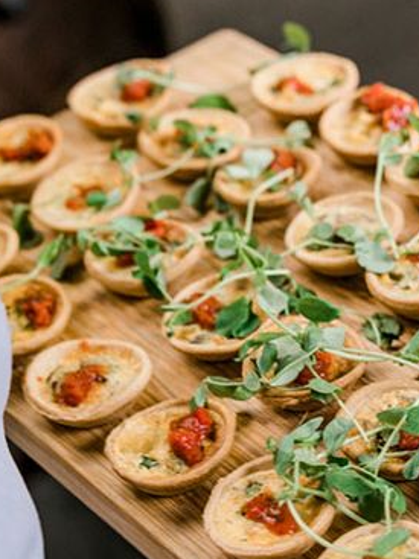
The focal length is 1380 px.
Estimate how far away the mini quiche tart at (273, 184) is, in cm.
60.7
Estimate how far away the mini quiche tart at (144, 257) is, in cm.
58.6
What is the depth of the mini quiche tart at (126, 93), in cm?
67.6
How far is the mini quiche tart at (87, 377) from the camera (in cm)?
54.4
